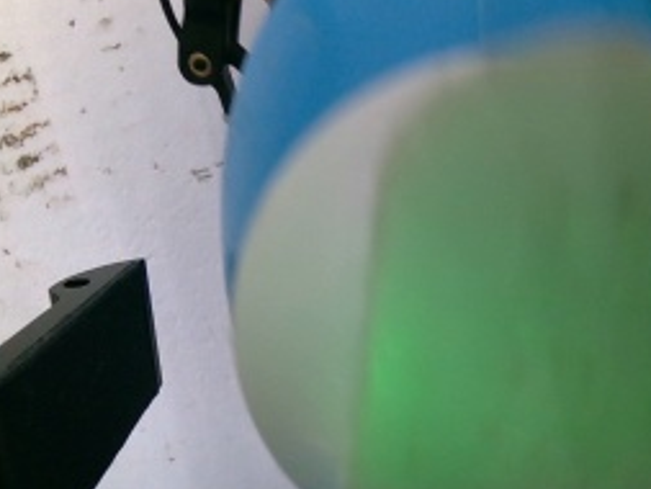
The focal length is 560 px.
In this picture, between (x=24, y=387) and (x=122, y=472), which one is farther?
(x=122, y=472)

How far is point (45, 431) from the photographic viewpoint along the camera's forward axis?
69 mm

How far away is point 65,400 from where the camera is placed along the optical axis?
74 mm

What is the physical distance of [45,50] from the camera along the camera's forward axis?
0.26 meters

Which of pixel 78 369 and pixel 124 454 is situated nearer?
pixel 78 369

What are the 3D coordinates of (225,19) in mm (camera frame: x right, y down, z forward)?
(-22, -49, 125)

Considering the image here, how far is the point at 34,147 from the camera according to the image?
0.862 feet

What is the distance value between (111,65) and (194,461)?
19.1 centimetres

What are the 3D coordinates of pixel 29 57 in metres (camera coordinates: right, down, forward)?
(-0.129, -0.081, 0.256)

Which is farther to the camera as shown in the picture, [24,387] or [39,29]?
[39,29]

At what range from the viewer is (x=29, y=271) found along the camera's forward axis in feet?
0.90

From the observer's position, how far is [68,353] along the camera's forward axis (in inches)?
2.94

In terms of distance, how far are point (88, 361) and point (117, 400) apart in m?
0.01

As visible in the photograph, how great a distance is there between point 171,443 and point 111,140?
14.9 cm

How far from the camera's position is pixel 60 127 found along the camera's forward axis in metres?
0.26

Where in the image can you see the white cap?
(508,307)

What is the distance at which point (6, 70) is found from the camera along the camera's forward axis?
25.8cm
